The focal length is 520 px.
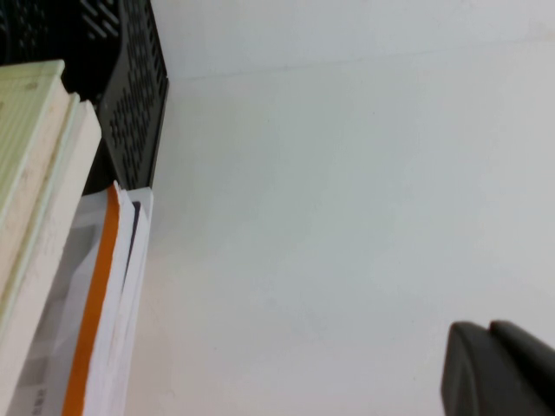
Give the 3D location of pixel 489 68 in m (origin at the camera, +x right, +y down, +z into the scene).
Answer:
(0.225, -0.159, 0.557)

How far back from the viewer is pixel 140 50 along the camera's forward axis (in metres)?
0.48

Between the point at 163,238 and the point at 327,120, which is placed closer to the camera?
the point at 163,238

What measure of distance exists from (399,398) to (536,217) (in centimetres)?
18.7

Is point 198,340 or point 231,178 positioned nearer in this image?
point 198,340

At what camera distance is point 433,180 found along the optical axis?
0.44 m

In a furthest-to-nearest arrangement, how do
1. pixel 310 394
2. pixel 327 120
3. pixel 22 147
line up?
pixel 327 120 → pixel 310 394 → pixel 22 147

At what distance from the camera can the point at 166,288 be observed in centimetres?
38.7

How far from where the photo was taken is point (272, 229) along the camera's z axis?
41.9 centimetres

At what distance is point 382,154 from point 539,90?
7.17 inches

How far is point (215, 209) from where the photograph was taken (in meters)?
0.44

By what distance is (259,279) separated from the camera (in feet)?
1.26

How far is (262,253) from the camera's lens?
401mm

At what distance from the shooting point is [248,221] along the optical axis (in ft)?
1.40

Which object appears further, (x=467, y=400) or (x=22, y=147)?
(x=22, y=147)

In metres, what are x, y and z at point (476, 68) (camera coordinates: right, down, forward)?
(0.212, -0.159, 0.558)

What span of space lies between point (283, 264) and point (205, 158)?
154 mm

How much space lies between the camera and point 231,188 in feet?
1.50

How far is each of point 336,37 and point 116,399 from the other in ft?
1.46

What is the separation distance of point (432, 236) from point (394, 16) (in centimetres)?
28.7

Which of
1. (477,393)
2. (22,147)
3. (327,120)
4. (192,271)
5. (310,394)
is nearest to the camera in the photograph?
(477,393)

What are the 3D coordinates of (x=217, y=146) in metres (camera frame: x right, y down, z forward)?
(-0.055, -0.070, 0.503)

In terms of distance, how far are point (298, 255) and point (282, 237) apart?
0.02m
